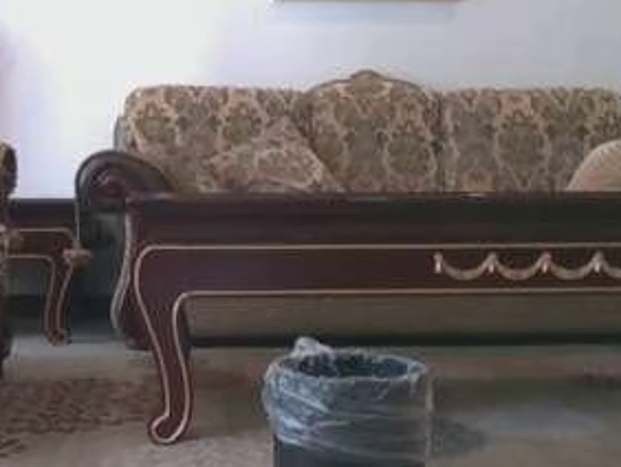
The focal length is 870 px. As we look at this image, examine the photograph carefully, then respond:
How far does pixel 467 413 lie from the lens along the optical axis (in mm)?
2063

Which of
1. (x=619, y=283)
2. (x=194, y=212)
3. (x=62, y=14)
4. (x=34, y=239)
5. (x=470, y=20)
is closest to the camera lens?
(x=194, y=212)

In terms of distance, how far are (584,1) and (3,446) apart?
325.7 cm

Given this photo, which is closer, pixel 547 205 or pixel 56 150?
pixel 547 205

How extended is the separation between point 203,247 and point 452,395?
0.866 meters

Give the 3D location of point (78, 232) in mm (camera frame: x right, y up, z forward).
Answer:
(-790, 5, 2892)

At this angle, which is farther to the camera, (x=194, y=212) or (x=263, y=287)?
(x=194, y=212)

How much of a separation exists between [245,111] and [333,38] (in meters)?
0.609

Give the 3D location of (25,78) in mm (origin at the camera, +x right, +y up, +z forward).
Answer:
(-1219, 665, 3653)

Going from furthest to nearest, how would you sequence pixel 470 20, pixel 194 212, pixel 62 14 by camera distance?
pixel 470 20 > pixel 62 14 > pixel 194 212

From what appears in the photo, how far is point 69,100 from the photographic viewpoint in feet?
12.099

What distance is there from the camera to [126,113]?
11.373 feet

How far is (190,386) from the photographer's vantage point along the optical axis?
1.734m

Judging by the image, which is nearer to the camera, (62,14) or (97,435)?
(97,435)

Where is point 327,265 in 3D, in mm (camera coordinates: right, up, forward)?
(29, -67, 1771)

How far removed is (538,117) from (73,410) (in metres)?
2.387

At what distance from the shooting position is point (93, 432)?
5.848 ft

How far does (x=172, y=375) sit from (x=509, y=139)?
7.469ft

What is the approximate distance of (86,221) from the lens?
291.7 cm

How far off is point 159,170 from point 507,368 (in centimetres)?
126.7

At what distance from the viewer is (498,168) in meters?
3.608

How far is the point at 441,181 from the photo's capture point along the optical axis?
333.7 centimetres

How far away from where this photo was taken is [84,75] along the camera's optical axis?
3.696 meters
